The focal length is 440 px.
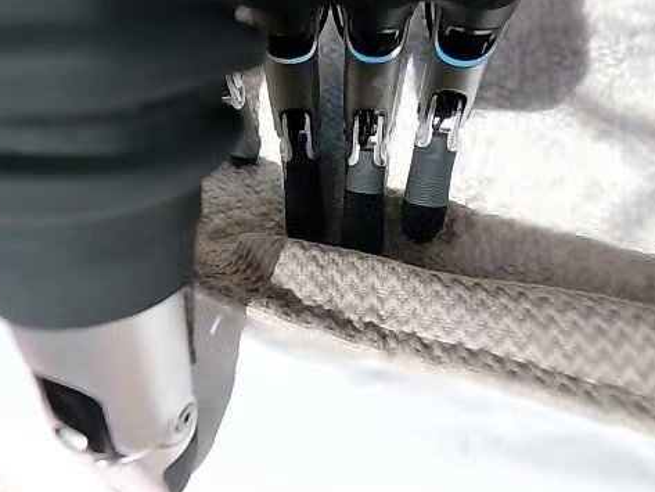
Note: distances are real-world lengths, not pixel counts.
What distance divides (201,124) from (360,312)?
2.73 inches

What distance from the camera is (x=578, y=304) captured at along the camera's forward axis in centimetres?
11.7

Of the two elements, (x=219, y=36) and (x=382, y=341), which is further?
(x=382, y=341)

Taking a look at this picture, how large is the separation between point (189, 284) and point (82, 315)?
0.068 ft

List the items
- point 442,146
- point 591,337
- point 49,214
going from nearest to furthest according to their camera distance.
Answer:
point 49,214 < point 591,337 < point 442,146

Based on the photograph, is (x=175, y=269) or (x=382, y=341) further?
(x=382, y=341)

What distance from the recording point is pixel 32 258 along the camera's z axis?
0.194 ft

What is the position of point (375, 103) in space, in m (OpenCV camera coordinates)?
(0.015, -0.044, 0.138)

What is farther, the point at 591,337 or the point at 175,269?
the point at 591,337

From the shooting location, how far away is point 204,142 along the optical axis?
0.07 m

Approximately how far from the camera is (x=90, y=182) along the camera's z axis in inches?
2.45

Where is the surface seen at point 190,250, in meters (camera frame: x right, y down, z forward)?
(-0.026, 0.001, 0.081)

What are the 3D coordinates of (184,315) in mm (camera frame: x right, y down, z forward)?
(-27, 13, 82)

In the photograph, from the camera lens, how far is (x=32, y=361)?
6.1 cm

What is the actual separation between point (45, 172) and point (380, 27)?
0.295 ft

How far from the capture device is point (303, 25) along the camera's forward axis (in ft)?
0.39

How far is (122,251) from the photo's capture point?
0.222ft

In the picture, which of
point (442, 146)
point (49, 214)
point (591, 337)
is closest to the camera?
point (49, 214)

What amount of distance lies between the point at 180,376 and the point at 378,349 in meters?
0.05

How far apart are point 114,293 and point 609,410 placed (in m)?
0.11

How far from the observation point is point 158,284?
74mm

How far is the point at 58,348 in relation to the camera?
0.202 feet

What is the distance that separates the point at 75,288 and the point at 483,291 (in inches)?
3.81
